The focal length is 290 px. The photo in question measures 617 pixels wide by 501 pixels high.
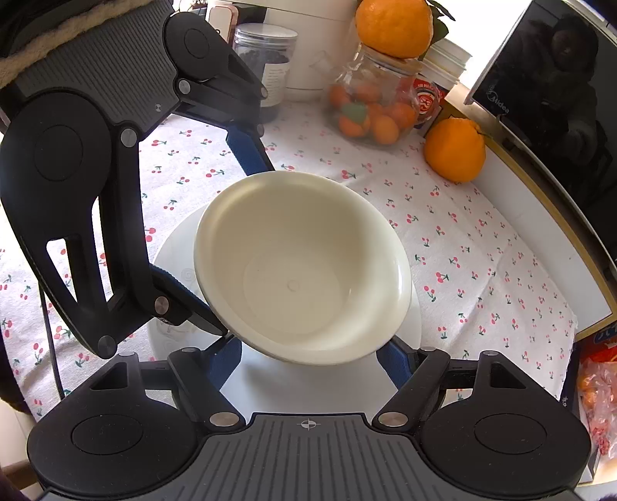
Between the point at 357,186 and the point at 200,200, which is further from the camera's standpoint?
the point at 357,186

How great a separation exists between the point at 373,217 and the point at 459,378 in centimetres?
9.8

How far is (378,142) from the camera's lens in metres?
0.35

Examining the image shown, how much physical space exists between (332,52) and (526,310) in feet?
1.37

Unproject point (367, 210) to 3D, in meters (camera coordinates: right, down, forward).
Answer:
(0.032, -0.031, 0.156)

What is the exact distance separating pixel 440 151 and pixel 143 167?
0.36 m

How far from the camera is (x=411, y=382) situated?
0.236 feet

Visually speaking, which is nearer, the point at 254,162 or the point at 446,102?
the point at 254,162

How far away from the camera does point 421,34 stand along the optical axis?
223mm

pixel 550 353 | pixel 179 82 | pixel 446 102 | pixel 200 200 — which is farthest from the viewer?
pixel 446 102

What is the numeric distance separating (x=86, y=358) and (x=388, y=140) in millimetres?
395

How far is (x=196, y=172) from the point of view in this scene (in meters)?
0.26

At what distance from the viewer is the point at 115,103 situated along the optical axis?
0.07 m

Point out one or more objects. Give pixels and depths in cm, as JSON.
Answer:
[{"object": "tilted bowl", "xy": [301, 266], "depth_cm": 15.7}]

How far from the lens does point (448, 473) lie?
0.117 feet

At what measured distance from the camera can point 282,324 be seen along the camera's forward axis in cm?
13.6

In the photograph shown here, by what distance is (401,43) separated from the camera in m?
0.23

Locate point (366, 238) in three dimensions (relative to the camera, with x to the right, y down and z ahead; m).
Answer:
(0.031, -0.015, 0.155)
